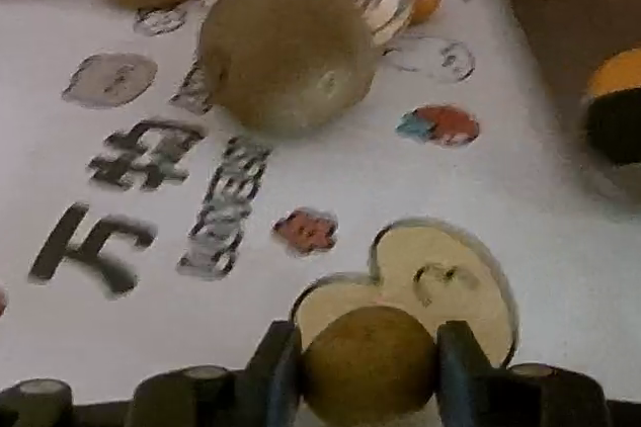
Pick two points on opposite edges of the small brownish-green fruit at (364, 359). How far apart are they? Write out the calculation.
True size ≈ 2.1 cm
Opposite edges: (345, 315), (391, 420)
Size in pixels = sqrt((391 - 345)^2 + (420 - 315)^2) = 115 px
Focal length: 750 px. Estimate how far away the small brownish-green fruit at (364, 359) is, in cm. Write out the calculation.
Distance from the camera = focal length * true size / size in pixels = 750 * 2.1 / 115 = 13.7 cm
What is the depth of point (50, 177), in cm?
22.8
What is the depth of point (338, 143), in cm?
26.4
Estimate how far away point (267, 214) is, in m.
0.228
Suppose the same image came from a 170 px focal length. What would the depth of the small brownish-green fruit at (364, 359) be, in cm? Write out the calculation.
Distance from the camera = focal length * true size / size in pixels = 170 * 2.1 / 115 = 3.1 cm
